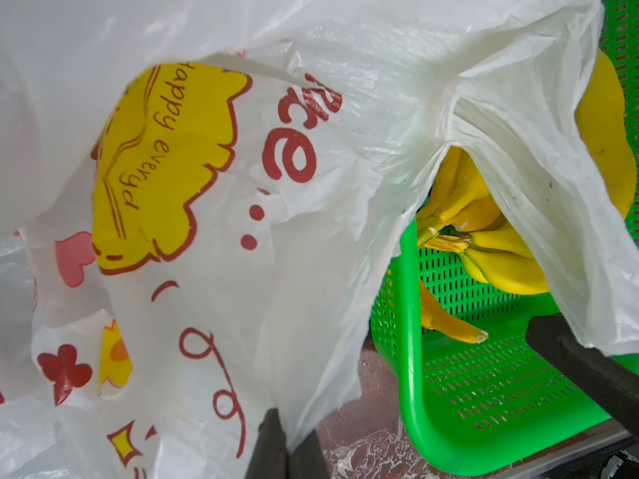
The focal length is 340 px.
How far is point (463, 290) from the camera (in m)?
0.323
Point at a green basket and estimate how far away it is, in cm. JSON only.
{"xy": [487, 404], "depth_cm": 25.8}
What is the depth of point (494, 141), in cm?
14.1
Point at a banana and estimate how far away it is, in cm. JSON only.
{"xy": [514, 272], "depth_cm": 25.5}
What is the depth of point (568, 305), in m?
0.155
